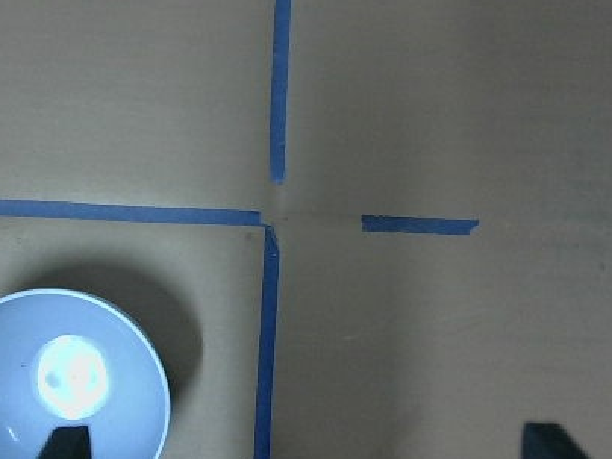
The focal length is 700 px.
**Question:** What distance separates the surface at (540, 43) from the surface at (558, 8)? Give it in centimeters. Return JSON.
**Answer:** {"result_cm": 2.4}

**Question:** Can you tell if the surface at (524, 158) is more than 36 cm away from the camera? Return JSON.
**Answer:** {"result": true}

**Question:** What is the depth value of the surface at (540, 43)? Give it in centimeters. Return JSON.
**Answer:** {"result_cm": 44.1}

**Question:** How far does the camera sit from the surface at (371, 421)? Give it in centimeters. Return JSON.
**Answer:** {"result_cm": 46.7}

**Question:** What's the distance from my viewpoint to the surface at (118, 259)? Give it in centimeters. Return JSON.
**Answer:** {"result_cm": 44.2}

